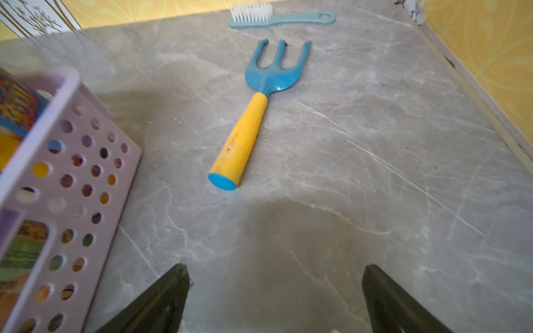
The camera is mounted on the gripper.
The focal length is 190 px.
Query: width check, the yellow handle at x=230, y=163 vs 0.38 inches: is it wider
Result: Yes.
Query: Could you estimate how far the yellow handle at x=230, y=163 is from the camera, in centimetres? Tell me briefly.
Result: The yellow handle at x=230, y=163 appears at a camera distance of 15.9 centimetres.
